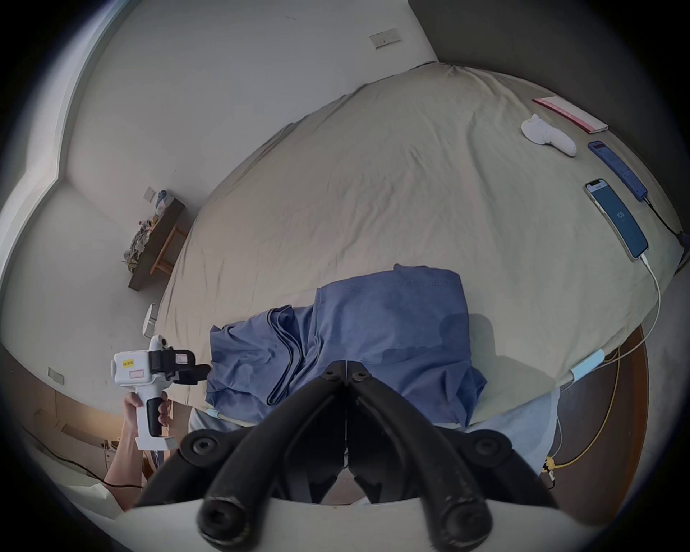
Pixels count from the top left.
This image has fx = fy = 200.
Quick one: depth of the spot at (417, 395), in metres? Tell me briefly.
The range from the camera to the spot at (417, 395) is 0.143 m.
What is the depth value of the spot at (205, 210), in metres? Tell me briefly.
The camera sees the spot at (205, 210) at a depth of 1.199 m.
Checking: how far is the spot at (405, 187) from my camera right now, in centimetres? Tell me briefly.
The spot at (405, 187) is at a depth of 32.9 cm.
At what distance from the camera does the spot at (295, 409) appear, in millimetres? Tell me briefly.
Seen from the camera, the spot at (295, 409) lies at a depth of 62 mm.
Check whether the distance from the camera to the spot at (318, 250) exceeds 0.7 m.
no
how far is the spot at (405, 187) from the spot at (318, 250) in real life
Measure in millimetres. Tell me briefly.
The straight-line distance between the spot at (318, 250) and the spot at (405, 187) is 192 mm.
